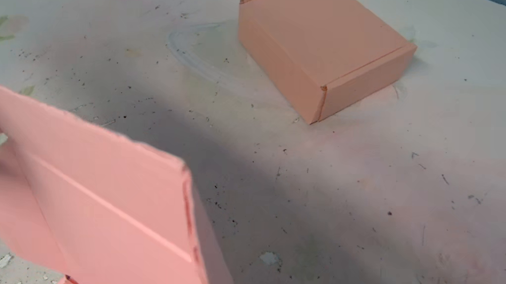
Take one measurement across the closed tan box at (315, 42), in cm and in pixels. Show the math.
Actual size: about 11.8 cm
Opposite edges: (270, 80), (361, 4)
Apparent size = sqrt((361 - 270)^2 + (80 - 4)^2) = 119 px
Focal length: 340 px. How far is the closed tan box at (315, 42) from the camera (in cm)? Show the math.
Distance from the camera = focal length * actual size / apparent size = 340 * 11.8 / 119 = 33.7 cm
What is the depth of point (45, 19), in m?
0.463
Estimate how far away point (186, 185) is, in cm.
7.8
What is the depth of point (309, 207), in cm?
28.7
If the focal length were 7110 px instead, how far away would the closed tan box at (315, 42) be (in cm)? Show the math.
Distance from the camera = focal length * actual size / apparent size = 7110 * 11.8 / 119 = 705.0 cm
